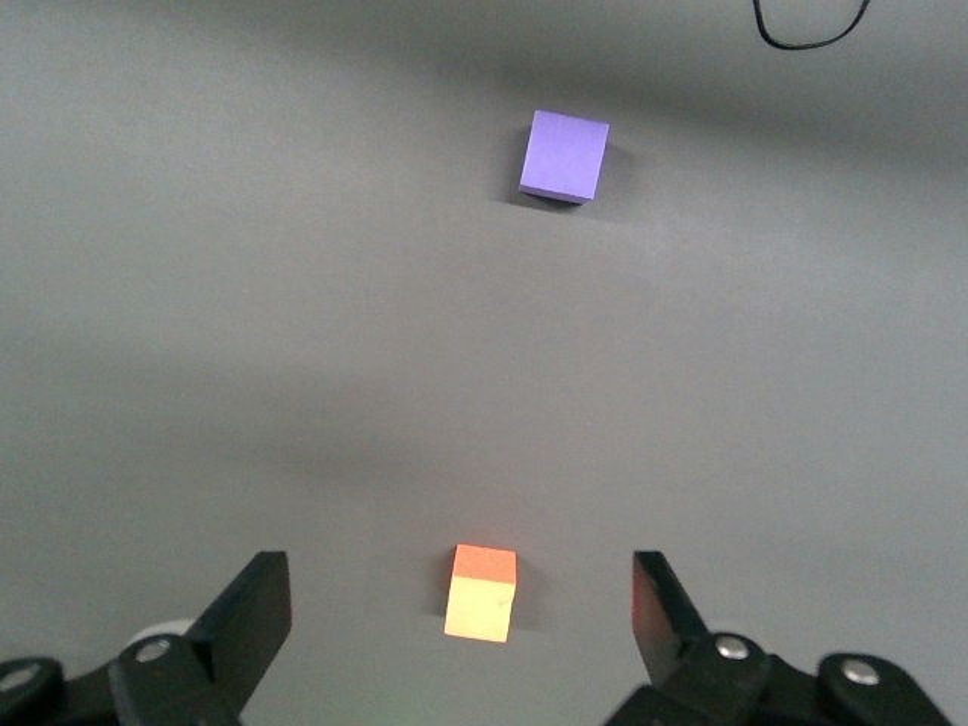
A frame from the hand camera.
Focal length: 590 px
From the image, the width of the orange block at (484, 595) is estimated at 6.2 centimetres.
The orange block at (484, 595) and the purple block at (564, 156) sit about 40.2 centimetres from each other.
The physical width of the purple block at (564, 156) comes out to 6.3 centimetres.
